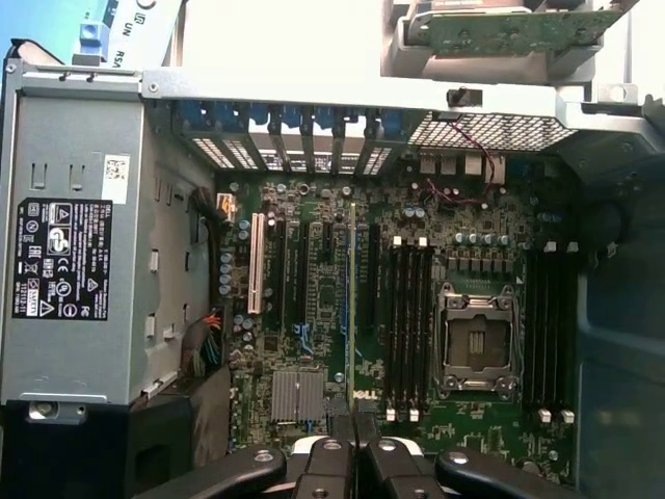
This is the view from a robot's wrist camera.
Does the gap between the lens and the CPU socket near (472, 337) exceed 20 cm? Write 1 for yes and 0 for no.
1
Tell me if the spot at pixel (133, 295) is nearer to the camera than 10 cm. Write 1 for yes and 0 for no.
0
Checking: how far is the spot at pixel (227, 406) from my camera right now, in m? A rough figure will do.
0.33
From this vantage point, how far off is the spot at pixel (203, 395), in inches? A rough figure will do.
10
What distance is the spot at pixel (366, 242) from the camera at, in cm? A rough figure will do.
37
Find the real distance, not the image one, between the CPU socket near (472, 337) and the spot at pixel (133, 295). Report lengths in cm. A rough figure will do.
28
